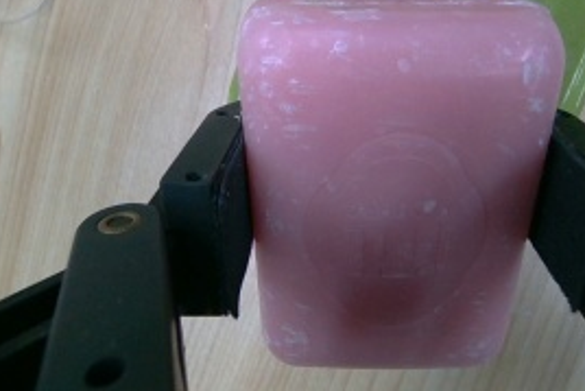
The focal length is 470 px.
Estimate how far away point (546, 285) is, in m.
0.164
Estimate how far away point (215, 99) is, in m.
0.169
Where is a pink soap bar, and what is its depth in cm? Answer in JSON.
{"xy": [400, 84], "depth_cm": 7.6}
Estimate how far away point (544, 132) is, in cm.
8.2
